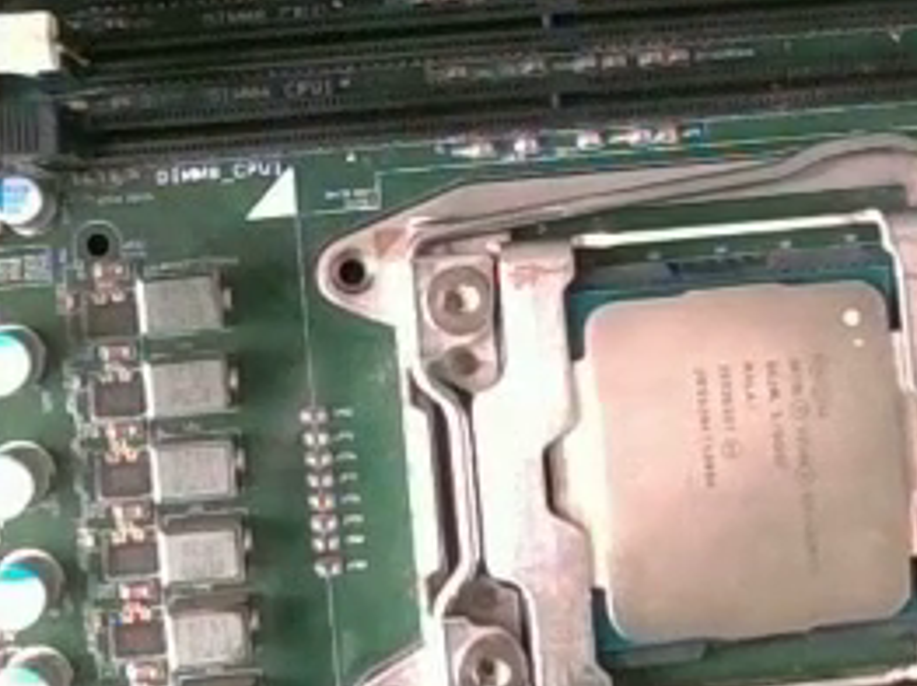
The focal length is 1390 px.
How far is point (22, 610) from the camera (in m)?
0.167
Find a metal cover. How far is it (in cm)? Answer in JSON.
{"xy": [736, 477], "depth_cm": 17.2}
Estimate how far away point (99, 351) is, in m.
0.177
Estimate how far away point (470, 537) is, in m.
0.173
